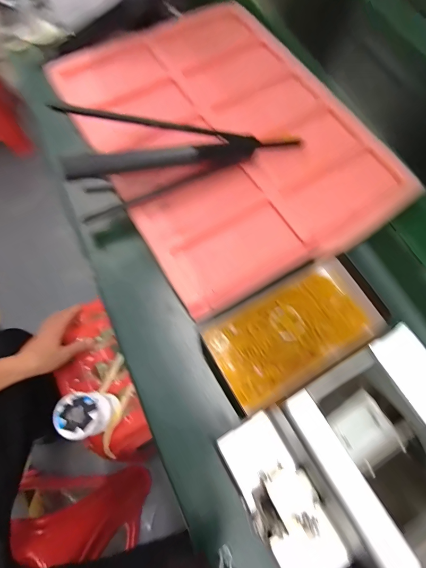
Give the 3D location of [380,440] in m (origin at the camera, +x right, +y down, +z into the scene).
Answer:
(0.127, 0.119, 0.236)

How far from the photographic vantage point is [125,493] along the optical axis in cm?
76.6

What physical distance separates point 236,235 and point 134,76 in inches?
14.92

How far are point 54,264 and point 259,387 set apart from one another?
124.1 centimetres

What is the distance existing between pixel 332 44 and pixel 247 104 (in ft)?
1.503

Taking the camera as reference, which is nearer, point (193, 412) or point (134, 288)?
point (193, 412)

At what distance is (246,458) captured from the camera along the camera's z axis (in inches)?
10.88

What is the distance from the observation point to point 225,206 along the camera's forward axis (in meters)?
0.446

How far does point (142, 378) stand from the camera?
0.413 metres

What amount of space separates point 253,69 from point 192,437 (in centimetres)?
58.3

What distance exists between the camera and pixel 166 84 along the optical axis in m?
0.539

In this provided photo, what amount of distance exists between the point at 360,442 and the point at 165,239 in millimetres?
309

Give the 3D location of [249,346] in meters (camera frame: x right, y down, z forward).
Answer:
(0.044, 0.074, 0.371)

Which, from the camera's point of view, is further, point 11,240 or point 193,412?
point 11,240

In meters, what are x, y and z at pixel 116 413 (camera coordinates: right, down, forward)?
(-0.176, 0.238, 0.594)

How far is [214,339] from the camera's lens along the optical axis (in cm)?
38.1

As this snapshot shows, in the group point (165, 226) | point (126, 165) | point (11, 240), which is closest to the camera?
point (126, 165)

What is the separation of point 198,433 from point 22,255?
4.033ft

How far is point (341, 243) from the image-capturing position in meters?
0.428

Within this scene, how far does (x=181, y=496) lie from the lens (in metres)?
0.378

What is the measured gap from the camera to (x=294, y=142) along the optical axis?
1.554 feet

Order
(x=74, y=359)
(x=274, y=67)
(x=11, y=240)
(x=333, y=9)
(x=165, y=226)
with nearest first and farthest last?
(x=165, y=226) < (x=274, y=67) < (x=74, y=359) < (x=333, y=9) < (x=11, y=240)

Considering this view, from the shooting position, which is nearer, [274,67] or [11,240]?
[274,67]
